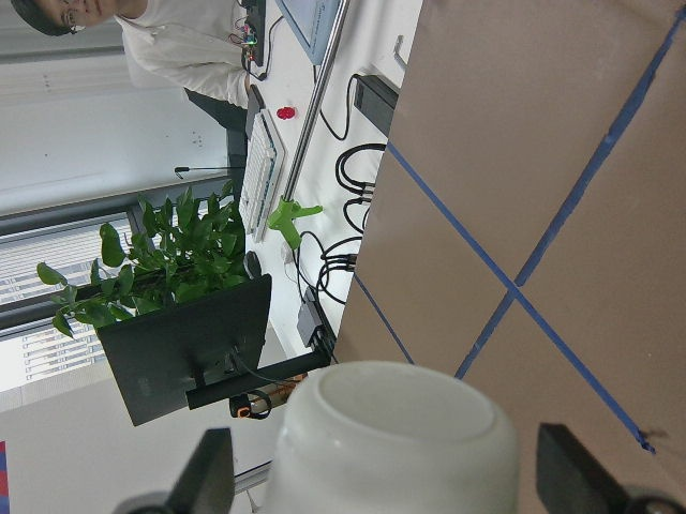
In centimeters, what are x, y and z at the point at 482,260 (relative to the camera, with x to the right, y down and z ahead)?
(13.7, 0.4, 49.5)

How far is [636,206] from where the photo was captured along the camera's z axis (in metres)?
0.34

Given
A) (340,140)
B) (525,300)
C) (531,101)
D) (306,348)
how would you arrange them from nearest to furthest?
(531,101)
(525,300)
(340,140)
(306,348)

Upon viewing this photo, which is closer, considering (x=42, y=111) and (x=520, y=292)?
(x=520, y=292)

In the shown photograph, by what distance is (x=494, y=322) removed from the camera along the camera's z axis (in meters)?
0.50

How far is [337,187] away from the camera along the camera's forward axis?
0.92 metres

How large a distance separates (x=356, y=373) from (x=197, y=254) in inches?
113.45

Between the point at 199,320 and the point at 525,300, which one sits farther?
the point at 199,320

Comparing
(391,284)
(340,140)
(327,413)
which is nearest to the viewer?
(327,413)

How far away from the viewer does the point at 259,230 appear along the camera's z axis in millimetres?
1387

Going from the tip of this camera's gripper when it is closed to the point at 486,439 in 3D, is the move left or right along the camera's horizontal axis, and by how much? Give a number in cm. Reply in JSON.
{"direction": "right", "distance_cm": 2.2}

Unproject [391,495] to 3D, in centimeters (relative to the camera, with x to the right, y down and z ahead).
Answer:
(1.0, 5.4, 11.3)

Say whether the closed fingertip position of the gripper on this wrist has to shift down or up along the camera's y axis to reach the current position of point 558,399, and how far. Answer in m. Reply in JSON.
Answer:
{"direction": "down", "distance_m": 0.072}

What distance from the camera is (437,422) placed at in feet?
0.40

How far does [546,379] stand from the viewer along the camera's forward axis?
18.04 inches

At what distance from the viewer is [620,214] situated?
1.158ft

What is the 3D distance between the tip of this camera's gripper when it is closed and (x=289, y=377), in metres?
1.00

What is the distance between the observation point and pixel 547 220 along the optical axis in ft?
1.35

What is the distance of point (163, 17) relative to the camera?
4.350 ft

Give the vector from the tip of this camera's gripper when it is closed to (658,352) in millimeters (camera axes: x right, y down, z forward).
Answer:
(210, 10, 192)

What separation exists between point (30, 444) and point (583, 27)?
2598 millimetres

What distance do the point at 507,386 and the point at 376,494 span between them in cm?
43.4

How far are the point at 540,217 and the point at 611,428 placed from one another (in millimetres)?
182

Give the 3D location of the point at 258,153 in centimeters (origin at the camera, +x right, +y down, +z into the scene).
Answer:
(-20.2, -24.2, 116.8)

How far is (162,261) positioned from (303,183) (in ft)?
6.86

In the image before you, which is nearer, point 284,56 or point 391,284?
point 391,284

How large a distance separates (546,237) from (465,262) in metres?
0.11
